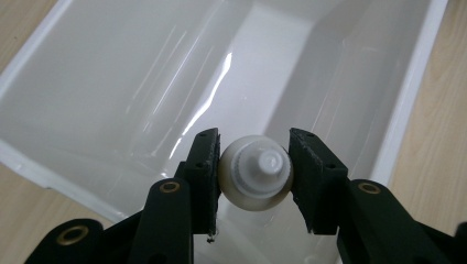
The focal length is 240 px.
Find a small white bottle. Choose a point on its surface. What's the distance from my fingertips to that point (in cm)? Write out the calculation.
Where the fingertips would meet: at (253, 148), depth ≈ 11.4 cm
Small white bottle: at (254, 164), depth ≈ 8.4 cm
Ahead = object depth − fingertip depth = 8.4 − 11.4 = -3.0 cm
Right of the fingertips ≈ -0.2 cm
Down from the fingertips ≈ 0.4 cm
Straight-line distance = √(ahead² + right² + down²) = √((-3.0)² + (-0.2)² + 0.4²) = 3.0 cm
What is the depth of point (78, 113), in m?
0.16
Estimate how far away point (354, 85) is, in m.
0.24
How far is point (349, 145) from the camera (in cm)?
22.7
